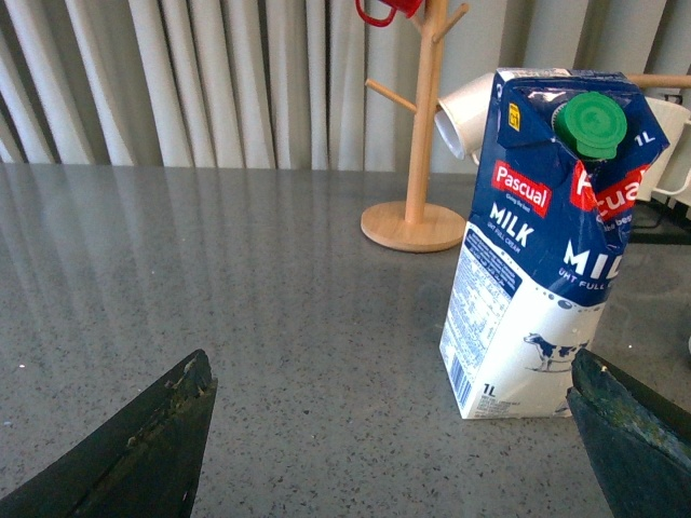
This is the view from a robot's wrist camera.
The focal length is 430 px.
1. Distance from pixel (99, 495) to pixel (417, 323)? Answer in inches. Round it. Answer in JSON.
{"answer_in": 13}
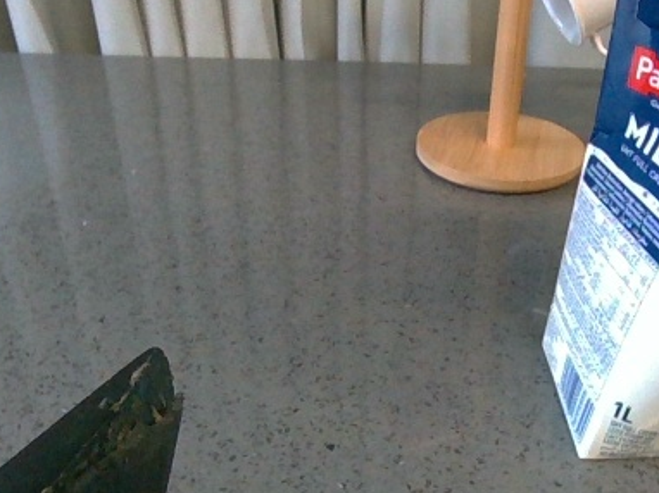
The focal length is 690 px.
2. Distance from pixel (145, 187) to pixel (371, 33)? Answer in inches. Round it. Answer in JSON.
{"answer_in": 13}
